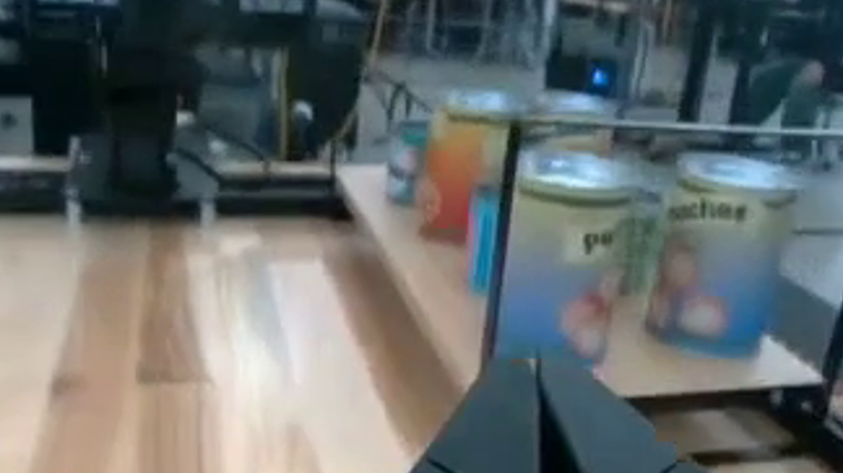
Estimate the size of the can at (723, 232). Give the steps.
Physical size: about 11.1 cm
Edge pixels: (698, 352), (740, 156)
Size in the image = sqrt((740 - 698)^2 + (352 - 156)^2) = 200 px
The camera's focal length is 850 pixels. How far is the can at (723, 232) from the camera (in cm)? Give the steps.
Distance from the camera = focal length * physical size / size in the image = 850 * 11.1 / 200 = 47.2 cm
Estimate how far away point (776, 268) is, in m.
0.46
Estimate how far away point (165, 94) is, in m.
0.70
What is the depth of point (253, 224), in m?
0.74
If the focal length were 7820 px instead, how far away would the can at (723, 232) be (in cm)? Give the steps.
Distance from the camera = focal length * physical size / size in the image = 7820 * 11.1 / 200 = 434.0 cm
